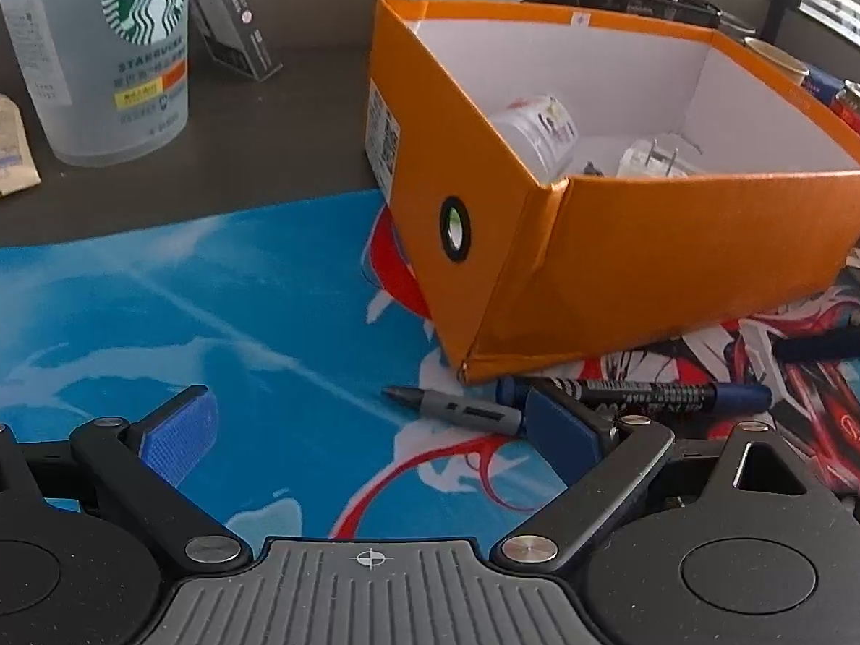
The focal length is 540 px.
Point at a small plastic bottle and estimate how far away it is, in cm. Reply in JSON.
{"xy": [539, 127], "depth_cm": 28.8}
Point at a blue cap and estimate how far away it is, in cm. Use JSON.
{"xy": [742, 398], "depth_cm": 20.0}
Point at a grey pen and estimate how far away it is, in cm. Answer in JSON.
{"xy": [459, 407], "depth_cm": 20.5}
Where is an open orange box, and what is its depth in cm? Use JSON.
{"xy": [683, 239], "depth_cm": 18.1}
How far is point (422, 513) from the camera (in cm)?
17.8
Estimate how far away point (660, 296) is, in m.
0.20
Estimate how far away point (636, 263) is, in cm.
18.3
